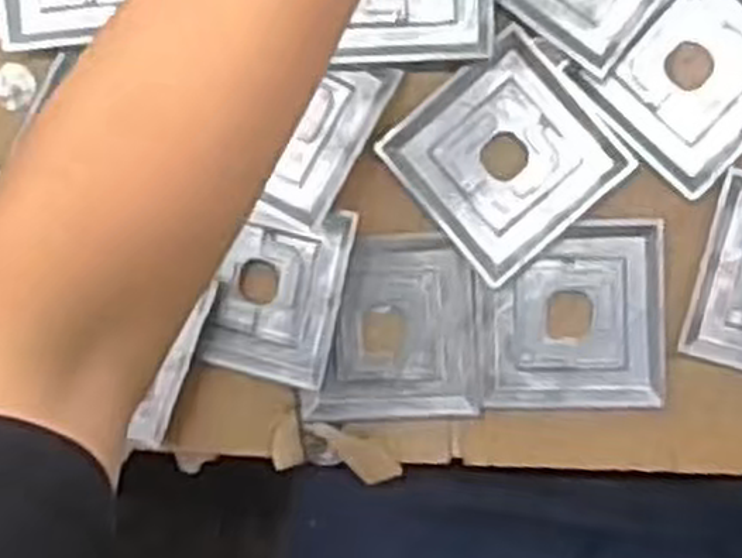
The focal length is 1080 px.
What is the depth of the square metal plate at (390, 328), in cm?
53.6
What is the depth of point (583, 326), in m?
0.523
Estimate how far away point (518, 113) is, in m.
0.513
